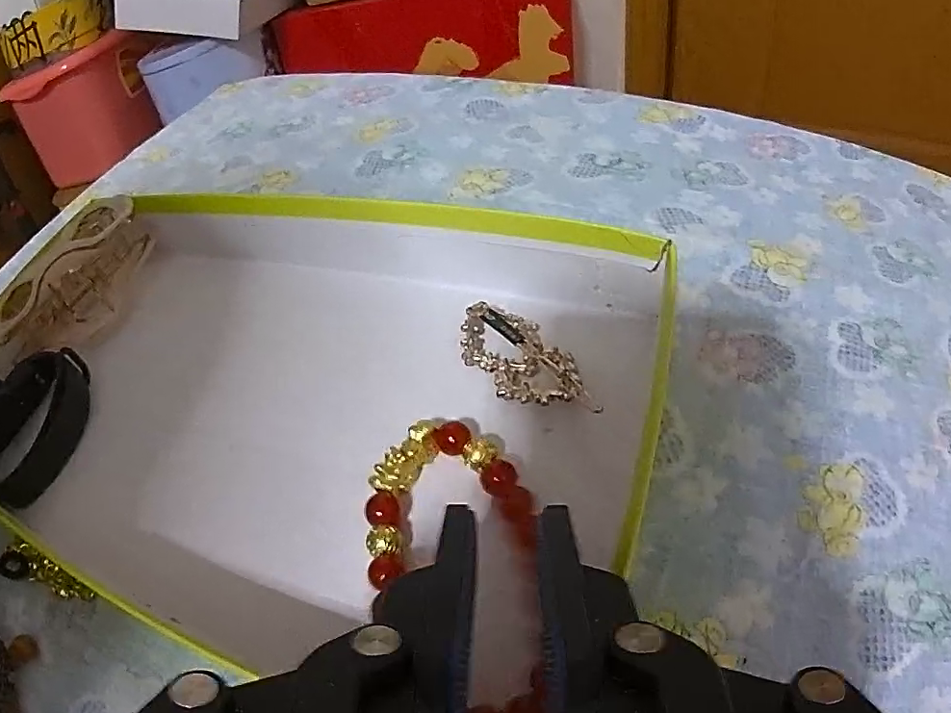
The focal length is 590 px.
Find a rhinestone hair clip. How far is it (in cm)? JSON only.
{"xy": [530, 362], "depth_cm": 17.9}
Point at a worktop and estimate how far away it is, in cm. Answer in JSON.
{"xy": [891, 309], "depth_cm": 19.1}
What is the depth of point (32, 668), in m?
0.124
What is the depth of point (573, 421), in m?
0.170
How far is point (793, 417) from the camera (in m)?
0.167
